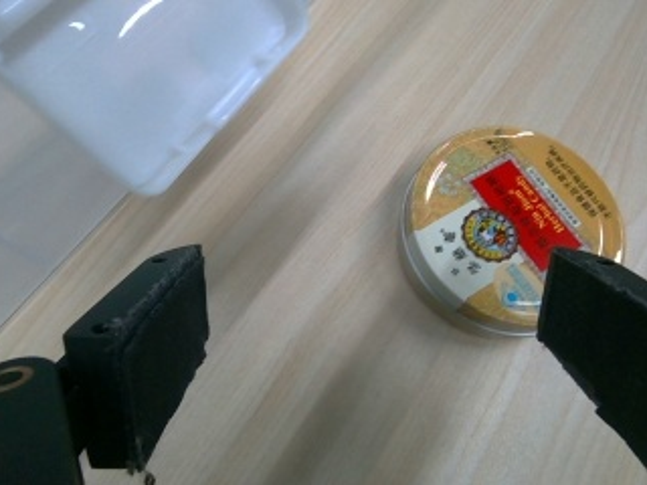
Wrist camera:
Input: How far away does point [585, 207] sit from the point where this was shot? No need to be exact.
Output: 139 mm
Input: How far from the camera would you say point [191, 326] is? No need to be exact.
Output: 86 mm
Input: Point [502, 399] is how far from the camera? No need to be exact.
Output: 140 mm
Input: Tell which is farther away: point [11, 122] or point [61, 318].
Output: Point [11, 122]
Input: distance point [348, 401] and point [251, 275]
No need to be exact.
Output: 52 mm
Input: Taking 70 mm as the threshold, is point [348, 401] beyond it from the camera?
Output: Yes
